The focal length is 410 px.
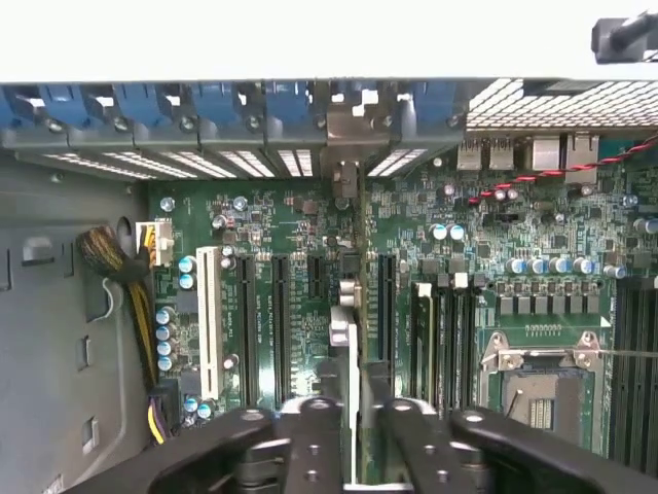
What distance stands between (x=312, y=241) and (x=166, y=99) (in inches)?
5.17

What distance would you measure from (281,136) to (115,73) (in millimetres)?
52

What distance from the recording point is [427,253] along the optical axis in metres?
0.238

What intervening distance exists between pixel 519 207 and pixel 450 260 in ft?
0.171

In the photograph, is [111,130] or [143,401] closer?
[111,130]

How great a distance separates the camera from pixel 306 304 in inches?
9.40

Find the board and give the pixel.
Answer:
[298, 221]

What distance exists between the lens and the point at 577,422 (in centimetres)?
24.6

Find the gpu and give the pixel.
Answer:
[350,333]

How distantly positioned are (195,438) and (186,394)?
163 mm

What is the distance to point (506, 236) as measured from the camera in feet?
0.781

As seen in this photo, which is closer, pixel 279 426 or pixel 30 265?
pixel 279 426

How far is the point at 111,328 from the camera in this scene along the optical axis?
0.203 metres

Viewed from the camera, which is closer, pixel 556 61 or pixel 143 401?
pixel 556 61

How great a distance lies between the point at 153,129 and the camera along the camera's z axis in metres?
0.123

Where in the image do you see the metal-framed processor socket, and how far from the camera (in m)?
(541,381), 0.243 m

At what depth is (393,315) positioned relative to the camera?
0.769 ft

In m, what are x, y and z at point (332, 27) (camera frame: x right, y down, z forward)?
(0.001, -0.046, 0.082)

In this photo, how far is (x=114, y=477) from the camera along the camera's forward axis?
77 millimetres

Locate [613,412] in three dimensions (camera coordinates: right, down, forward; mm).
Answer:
(176, 99, 246)
